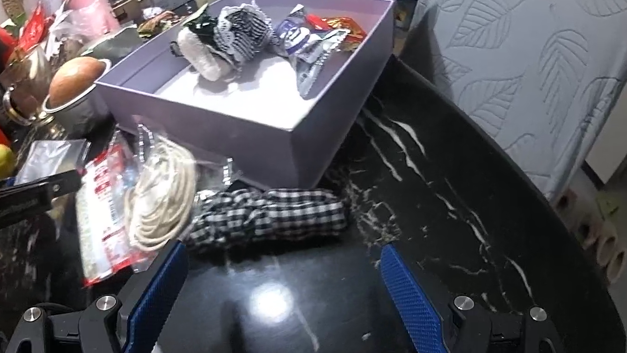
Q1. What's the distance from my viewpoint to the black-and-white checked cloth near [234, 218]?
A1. 14.3 centimeters

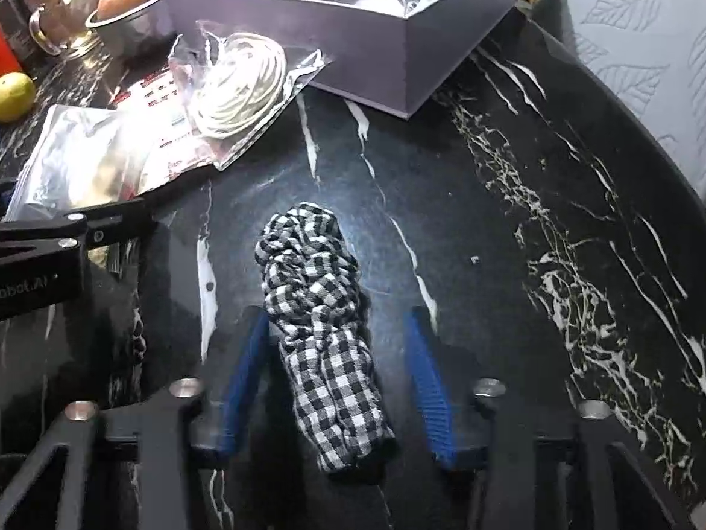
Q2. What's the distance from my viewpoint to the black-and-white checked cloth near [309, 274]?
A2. 12.6 centimeters

